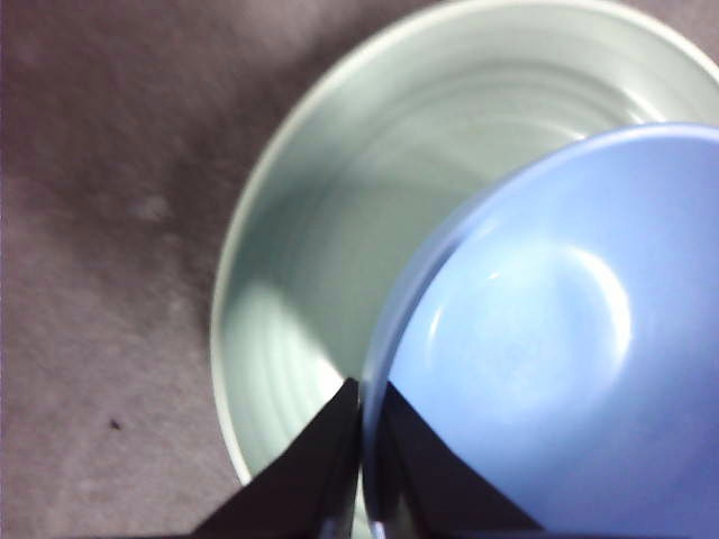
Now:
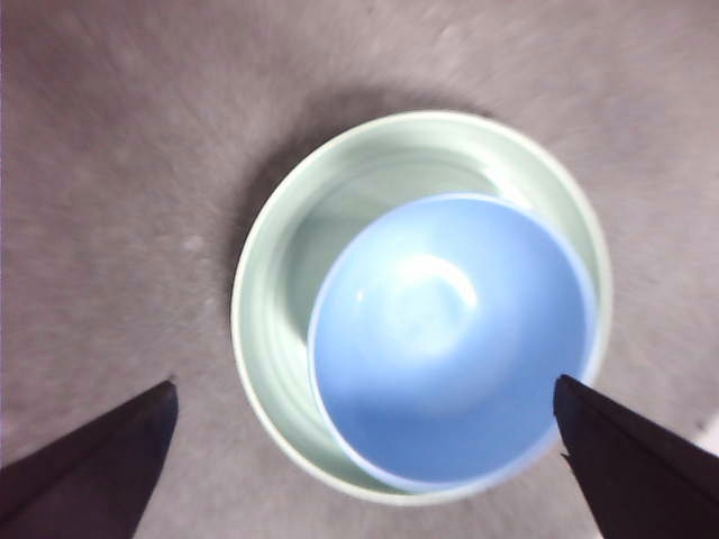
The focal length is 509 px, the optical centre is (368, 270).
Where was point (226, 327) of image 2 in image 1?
[203, 346]
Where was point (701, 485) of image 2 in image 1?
on the gripper
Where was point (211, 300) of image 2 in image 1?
[180, 301]
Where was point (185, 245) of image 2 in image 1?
[138, 210]
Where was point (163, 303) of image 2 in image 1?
[99, 306]
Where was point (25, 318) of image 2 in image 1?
out of view
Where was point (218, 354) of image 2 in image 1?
[190, 388]
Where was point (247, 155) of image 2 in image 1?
[242, 65]
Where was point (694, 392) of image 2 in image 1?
out of view
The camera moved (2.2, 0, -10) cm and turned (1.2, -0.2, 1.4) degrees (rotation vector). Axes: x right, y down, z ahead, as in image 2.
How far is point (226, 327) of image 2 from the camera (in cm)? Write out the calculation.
In image 1: (203, 346)
Lens distortion: small
Corrected for the turn = (203, 346) rotated by (-1.2, 0.2, -1.4) degrees = (206, 361)
Parallax in y = 361 - 327 = 34 px
Pixels from centre = 361 - 270 = 91 px
Depth = (focal length * move down - pixels from centre * move ahead) / parallax = (509 * 0 - 91 * (-10)) / 34 = (0 - (-910)) / 34 = 910 / 34 = 26.8 cm
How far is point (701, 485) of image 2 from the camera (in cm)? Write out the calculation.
In image 1: it moves with the camera, so can't triangulate
Estimated depth ≈ 7.5 cm
